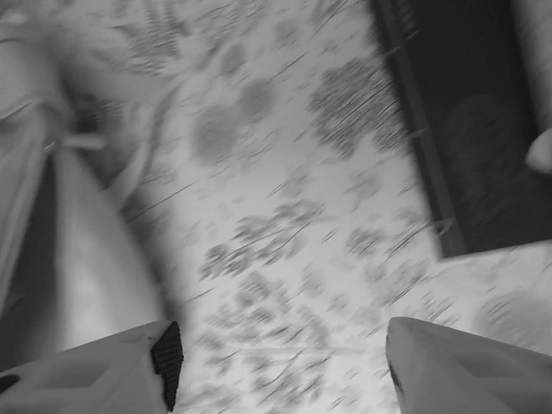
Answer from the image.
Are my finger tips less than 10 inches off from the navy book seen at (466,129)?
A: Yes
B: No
A
